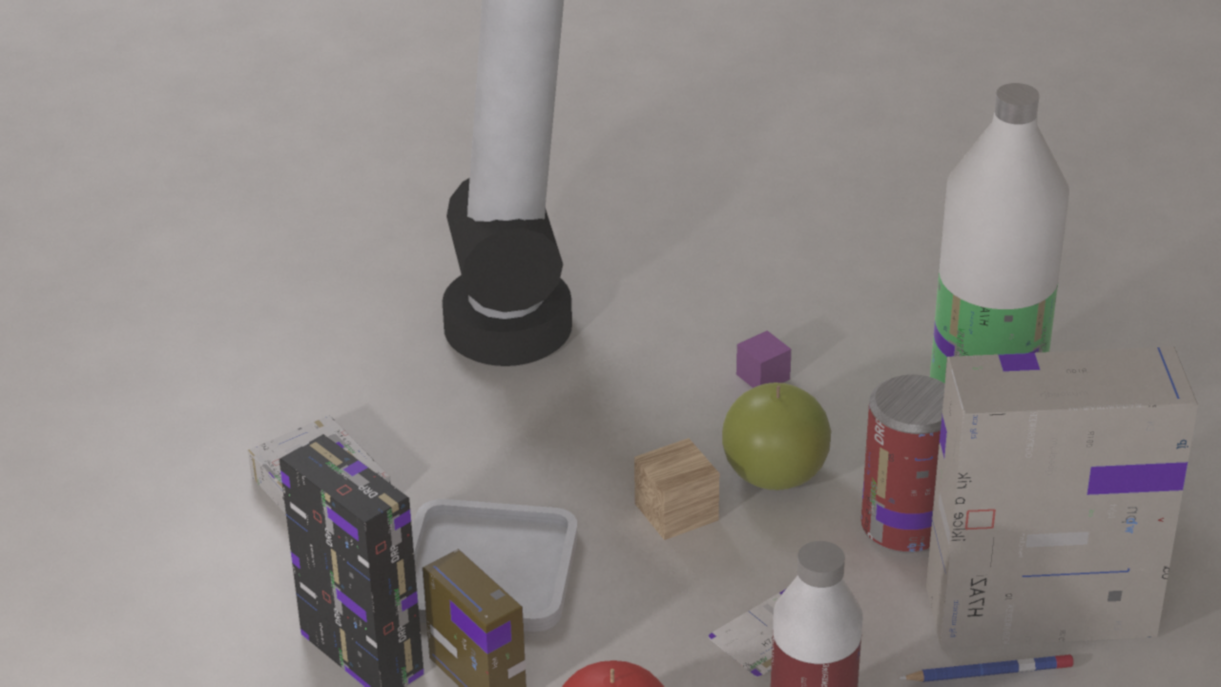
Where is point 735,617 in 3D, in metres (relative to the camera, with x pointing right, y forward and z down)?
(0.090, 1.707, 0.196)

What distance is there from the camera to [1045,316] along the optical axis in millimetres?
1759

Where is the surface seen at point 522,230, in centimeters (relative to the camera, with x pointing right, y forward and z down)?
(-6.9, 187.2, -8.9)

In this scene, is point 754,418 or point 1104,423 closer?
point 1104,423

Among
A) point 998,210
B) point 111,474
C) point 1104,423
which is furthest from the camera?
point 111,474

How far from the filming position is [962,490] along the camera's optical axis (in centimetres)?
159.1

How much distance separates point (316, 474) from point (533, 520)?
0.249 metres

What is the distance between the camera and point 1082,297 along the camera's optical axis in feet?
6.594

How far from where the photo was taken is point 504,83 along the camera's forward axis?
1808 mm

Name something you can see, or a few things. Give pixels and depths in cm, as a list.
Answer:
- box (472, 625): 159.5 cm
- bottle (817, 624): 152.0 cm

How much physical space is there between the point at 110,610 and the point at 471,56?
81.0cm

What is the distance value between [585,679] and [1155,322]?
2.213 feet

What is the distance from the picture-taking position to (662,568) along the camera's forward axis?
1749 mm

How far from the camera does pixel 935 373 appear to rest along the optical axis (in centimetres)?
181.5

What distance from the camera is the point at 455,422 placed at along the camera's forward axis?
1887 mm

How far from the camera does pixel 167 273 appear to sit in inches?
80.83

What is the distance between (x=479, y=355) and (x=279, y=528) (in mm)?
242

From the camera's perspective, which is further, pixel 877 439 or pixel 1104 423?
pixel 877 439
